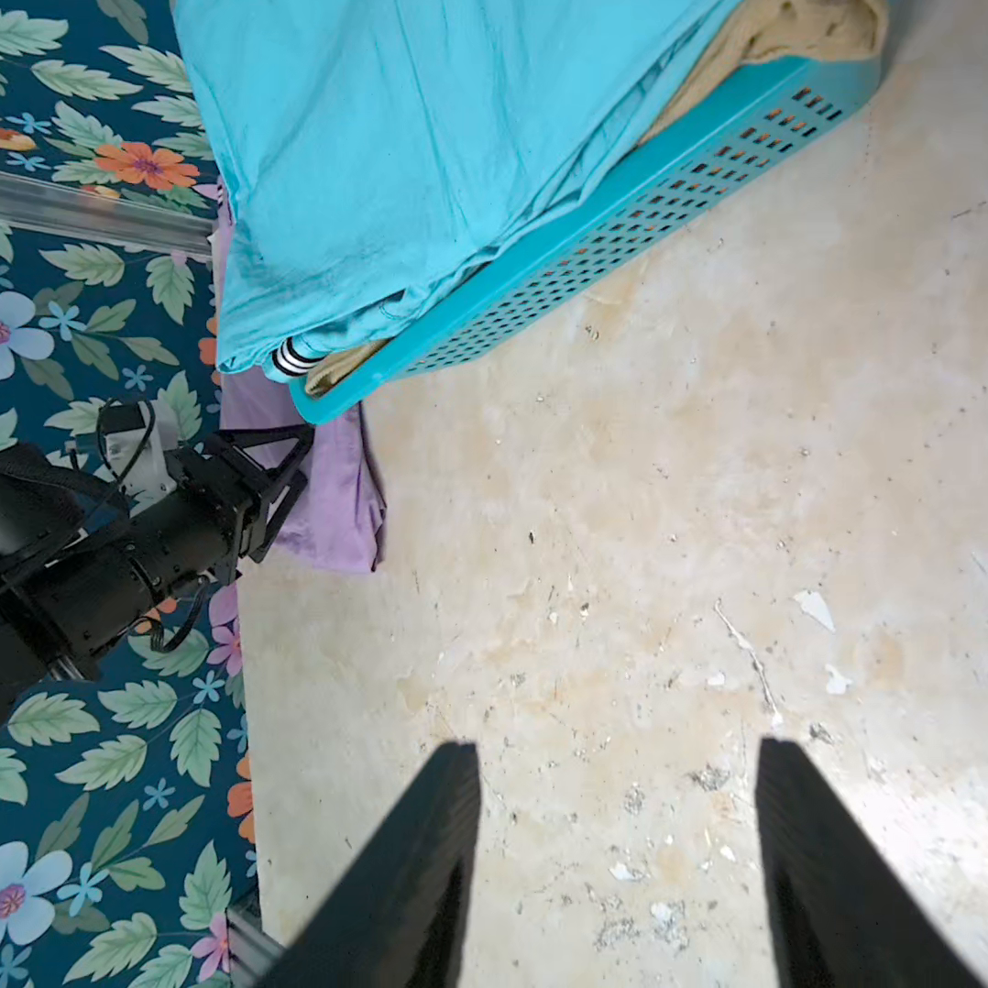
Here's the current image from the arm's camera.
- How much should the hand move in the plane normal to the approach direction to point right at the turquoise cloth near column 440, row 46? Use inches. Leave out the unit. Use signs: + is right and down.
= (-2.2, -4.2)
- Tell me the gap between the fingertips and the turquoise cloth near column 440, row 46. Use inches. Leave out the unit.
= 9.5
